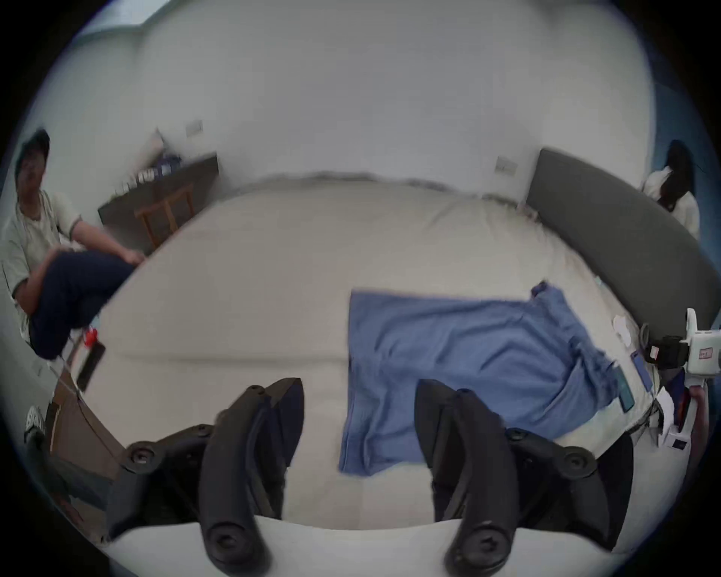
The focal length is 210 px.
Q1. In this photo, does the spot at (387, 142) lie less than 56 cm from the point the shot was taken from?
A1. nope

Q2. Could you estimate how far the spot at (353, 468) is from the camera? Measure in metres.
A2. 0.217

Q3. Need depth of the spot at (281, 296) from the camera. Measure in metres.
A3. 0.444

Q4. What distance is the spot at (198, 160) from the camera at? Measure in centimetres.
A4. 95.5

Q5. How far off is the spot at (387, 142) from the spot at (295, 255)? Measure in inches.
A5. 39.7

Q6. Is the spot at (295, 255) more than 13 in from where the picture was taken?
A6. yep

